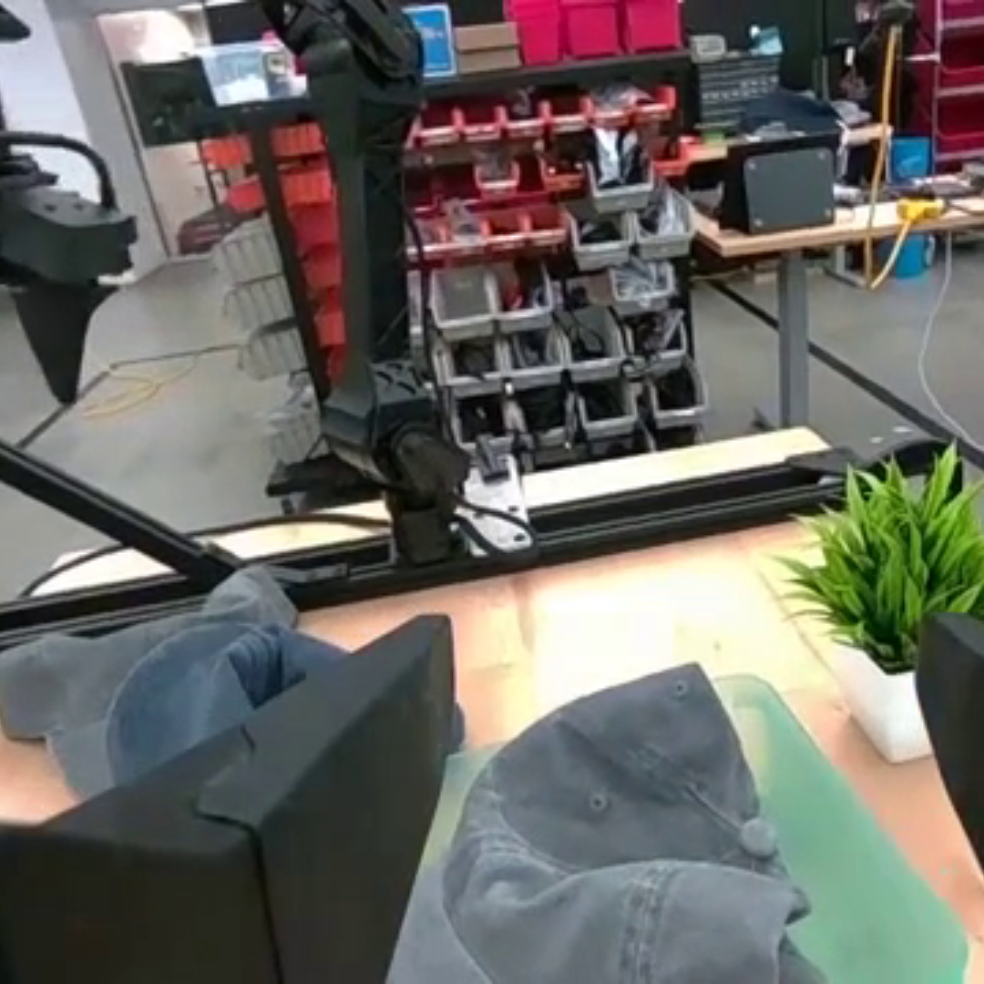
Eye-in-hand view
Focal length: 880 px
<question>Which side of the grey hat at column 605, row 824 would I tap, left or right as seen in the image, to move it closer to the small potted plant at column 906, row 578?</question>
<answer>left</answer>
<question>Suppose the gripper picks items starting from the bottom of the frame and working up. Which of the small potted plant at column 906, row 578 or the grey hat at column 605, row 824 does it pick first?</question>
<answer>the grey hat</answer>
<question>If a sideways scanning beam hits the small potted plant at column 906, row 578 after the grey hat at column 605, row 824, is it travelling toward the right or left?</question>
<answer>right</answer>
